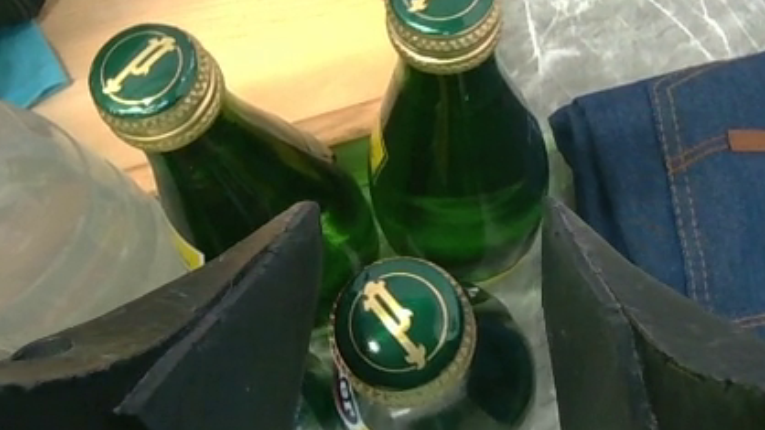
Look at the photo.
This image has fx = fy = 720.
Need the left-right offset of the beverage at <229, 165> wrt the fingertips. Answer in m. Left: 0.055 m.
Lateral offset, tool tip to the green bottle at <458, 145>? Answer in m. Right: 0.006 m.
